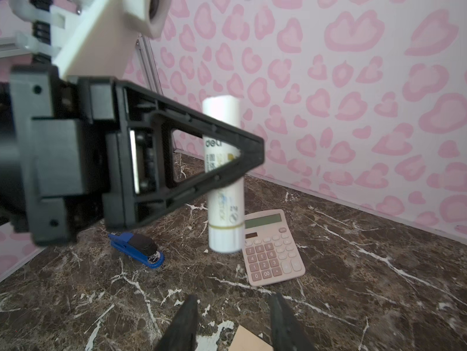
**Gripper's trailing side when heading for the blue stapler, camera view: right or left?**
Right

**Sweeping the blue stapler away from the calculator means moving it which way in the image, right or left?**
Left

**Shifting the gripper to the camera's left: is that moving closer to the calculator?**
No

